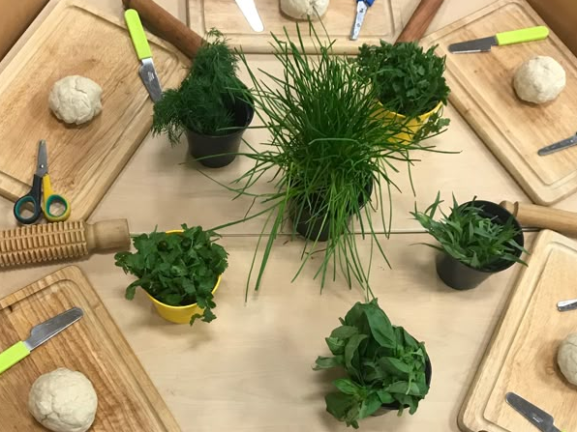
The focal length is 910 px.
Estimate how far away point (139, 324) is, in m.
1.081
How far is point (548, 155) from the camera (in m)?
1.191
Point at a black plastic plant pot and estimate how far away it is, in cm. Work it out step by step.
Location: (467, 273)
Endpoints: (450, 288), (508, 211)
Apparent span = √((508 − 450)² + (288 − 211)²) = 96 px
Physical span ≈ 11.7 cm
Depth = focal length × physical span / apparent span = 910 × 11.7 / 96 = 110.9 cm
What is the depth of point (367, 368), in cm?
98.5
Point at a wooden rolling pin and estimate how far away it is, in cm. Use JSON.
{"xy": [34, 244], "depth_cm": 106.2}
